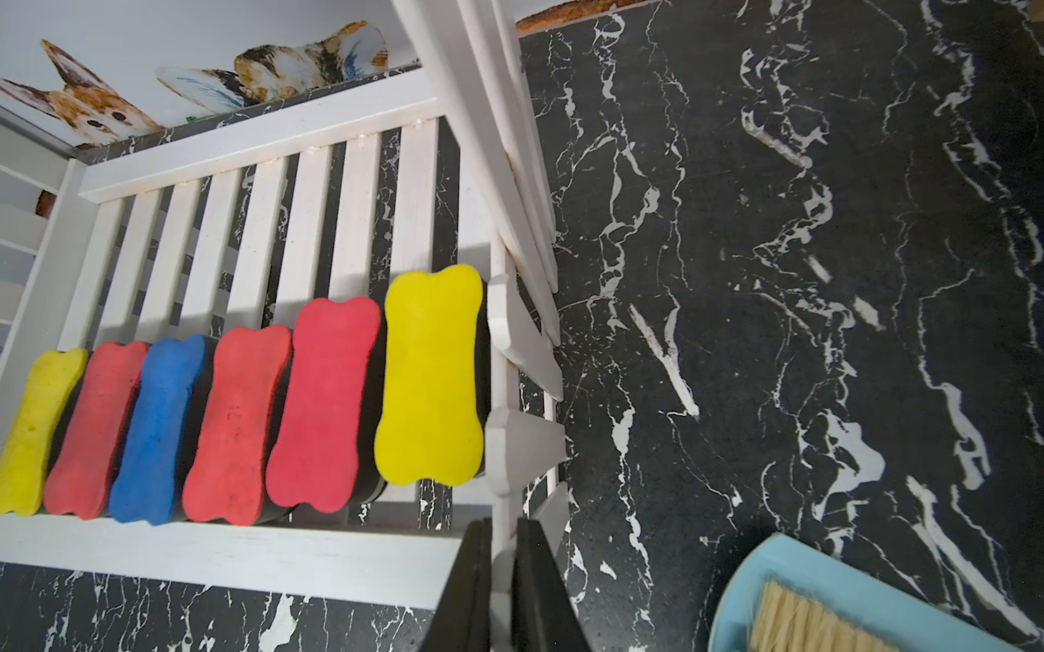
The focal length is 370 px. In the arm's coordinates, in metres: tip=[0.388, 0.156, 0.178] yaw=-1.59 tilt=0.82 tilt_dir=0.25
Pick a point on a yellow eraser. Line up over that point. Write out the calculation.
Yellow eraser: at (429, 431)
Where the gripper would land: (573, 490)
Gap right in the picture ≈ -0.033 m
Gap up in the picture ≈ 0.026 m
Picture right, in the arm's axes = (cos(yaw), sin(yaw)) = (cos(-1.59), sin(-1.59)) = (-0.019, -1.000)
Picture up, in the arm's axes = (-sin(yaw), cos(yaw)) = (1.000, -0.019)
Move = gap right * picture right + gap up * picture up = -0.033 * (-0.019, -1.000) + 0.026 * (1.000, -0.019) = (0.027, 0.033) m
Goal = tip + move = (0.388, 0.156) + (0.027, 0.033) = (0.415, 0.189) m
Length of the move = sqrt(0.027^2 + 0.033^2) = 0.043 m
Lined up before moving (within 0.02 m)? 0.043 >= 0.02, so no
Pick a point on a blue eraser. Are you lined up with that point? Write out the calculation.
Blue eraser: at (175, 372)
Where the gripper would land: (573, 490)
Gap right in the picture ≈ -0.152 m
Gap up in the picture ≈ 0.050 m
Picture right, in the arm's axes = (cos(yaw), sin(yaw)) = (cos(-1.59), sin(-1.59)) = (-0.019, -1.000)
Picture up, in the arm's axes = (-sin(yaw), cos(yaw)) = (1.000, -0.019)
Move = gap right * picture right + gap up * picture up = -0.152 * (-0.019, -1.000) + 0.050 * (1.000, -0.019) = (0.053, 0.151) m
Goal = tip + move = (0.388, 0.156) + (0.053, 0.151) = (0.441, 0.307) m
Length of the move = sqrt(0.053^2 + 0.151^2) = 0.160 m
Lined up (within 0.02 m)? 0.160 >= 0.02, so no
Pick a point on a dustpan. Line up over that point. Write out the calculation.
Dustpan: at (904, 621)
Where the gripper would land: (573, 490)
Gap right in the picture ≈ 0.162 m
Gap up in the picture ≈ -0.051 m
Picture right, in the arm's axes = (cos(yaw), sin(yaw)) = (cos(-1.59), sin(-1.59)) = (-0.019, -1.000)
Picture up, in the arm's axes = (-sin(yaw), cos(yaw)) = (1.000, -0.019)
Move = gap right * picture right + gap up * picture up = 0.162 * (-0.019, -1.000) + (-0.051) * (1.000, -0.019) = (-0.054, -0.161) m
Goal = tip + move = (0.388, 0.156) + (-0.054, -0.161) = (0.334, -0.005) m
Length of the move = sqrt((-0.054)^2 + (-0.161)^2) = 0.170 m
Lined up before moving (within 0.02 m)? 0.170 >= 0.02, so no
